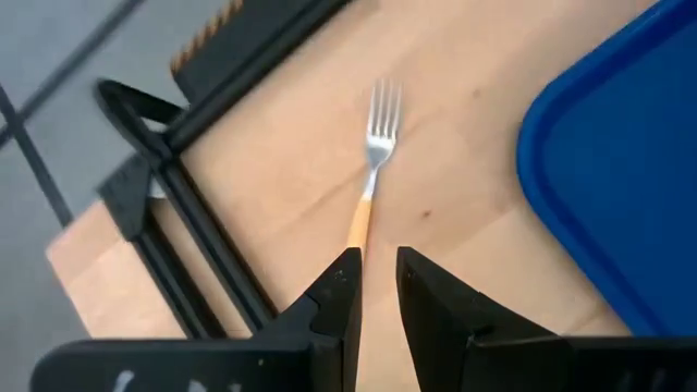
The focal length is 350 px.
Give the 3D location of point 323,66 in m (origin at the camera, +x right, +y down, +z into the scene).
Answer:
(-0.022, -0.107, 0.285)

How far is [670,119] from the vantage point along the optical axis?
0.753ft

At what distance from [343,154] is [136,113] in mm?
172

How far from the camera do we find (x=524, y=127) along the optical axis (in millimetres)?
238

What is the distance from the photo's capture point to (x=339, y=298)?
0.069 meters

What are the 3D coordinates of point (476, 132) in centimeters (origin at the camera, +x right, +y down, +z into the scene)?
(9.2, -5.0, 25.9)

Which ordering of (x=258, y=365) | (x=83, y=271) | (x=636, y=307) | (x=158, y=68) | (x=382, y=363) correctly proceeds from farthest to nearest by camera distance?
1. (x=158, y=68)
2. (x=83, y=271)
3. (x=382, y=363)
4. (x=636, y=307)
5. (x=258, y=365)

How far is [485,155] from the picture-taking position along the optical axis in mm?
258

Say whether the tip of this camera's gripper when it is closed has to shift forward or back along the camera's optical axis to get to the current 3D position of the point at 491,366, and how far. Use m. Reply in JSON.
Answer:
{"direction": "back", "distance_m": 0.058}

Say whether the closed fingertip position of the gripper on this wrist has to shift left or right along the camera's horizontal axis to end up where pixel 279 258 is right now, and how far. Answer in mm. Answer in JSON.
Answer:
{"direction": "left", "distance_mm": 70}

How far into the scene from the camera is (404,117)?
27.1 cm

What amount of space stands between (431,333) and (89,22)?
5.716 ft

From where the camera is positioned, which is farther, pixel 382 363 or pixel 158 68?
pixel 158 68

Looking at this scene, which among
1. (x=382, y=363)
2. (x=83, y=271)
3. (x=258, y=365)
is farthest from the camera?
(x=83, y=271)

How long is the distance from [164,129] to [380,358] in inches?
10.14

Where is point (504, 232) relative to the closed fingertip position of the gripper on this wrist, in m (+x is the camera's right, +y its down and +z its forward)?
(0.101, 0.005, 0.146)

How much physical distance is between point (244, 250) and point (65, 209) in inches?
57.22

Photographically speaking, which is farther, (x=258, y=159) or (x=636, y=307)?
(x=258, y=159)

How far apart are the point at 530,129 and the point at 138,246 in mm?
332

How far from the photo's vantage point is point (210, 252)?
0.295m

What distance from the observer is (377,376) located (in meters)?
0.278

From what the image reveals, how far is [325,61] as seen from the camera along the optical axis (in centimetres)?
28.4

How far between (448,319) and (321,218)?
22.4 cm

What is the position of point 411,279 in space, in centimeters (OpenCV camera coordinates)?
(1.5, 2.0, 9.0)

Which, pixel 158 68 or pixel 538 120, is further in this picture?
pixel 158 68

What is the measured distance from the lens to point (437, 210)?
266 mm

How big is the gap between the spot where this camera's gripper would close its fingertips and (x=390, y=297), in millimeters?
176
